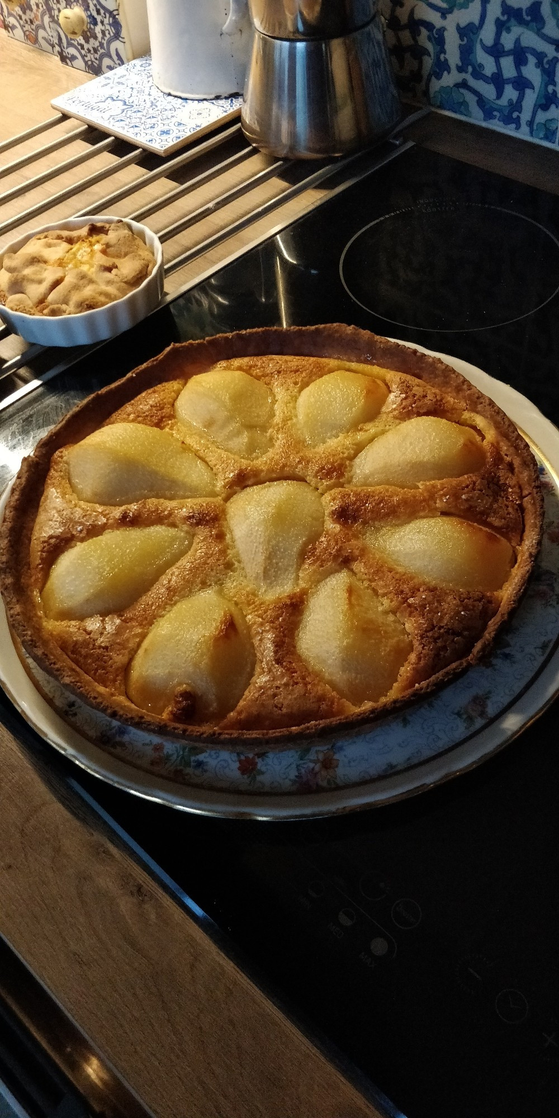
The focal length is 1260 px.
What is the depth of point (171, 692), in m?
0.692
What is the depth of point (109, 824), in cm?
69.8
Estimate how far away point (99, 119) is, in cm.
111.7
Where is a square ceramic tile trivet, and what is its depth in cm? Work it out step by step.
Pixel: (144, 108)
Edge pixels: (55, 97), (238, 115)
Size in the image = √((238 - 55)² + (115 - 97)²) = 184 px
Actual size ≈ 16.3 cm
Distance from the camera = focal length × actual size / size in the image = 1260 × 16.3 / 184 = 111.6 cm
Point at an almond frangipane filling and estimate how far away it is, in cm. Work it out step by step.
Pixel: (276, 543)
Edge pixels: (34, 583), (517, 500)
Size in the image = √((517 - 34)² + (583 - 500)²) = 490 px
Actual size ≈ 29.0 cm
Distance from the camera = focal length × actual size / size in the image = 1260 × 29.0 / 490 = 74.6 cm
